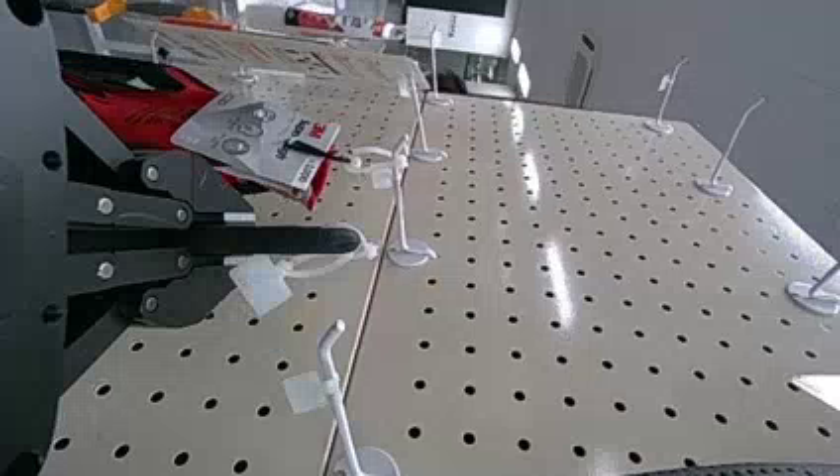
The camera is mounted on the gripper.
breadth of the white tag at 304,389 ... 1.3 cm
